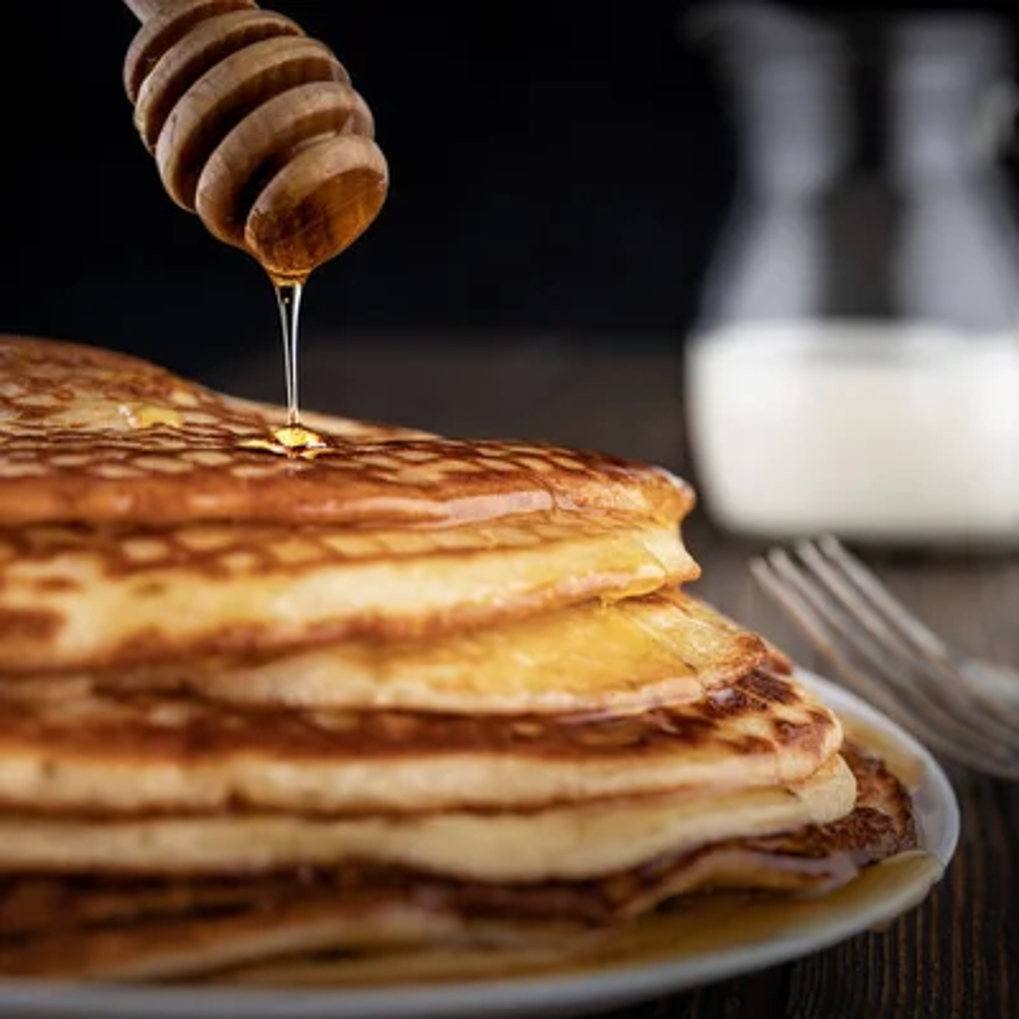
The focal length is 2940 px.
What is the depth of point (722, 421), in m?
0.758
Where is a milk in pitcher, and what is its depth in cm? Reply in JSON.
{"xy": [880, 429], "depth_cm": 74.1}
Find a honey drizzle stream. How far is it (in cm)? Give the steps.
Pixel: (289, 357)
Opposite edges: (289, 276), (291, 454)
Span in the image = √((291 − 289)² + (454 − 276)²) = 178 px
Real span ≈ 2.7 cm
Depth = focal length × real span ÷ span in the image = 2940 × 2.7 ÷ 178 = 44.6 cm
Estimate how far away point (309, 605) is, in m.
0.389
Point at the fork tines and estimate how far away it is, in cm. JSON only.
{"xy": [892, 655], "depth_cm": 54.6}
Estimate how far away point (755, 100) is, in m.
0.754
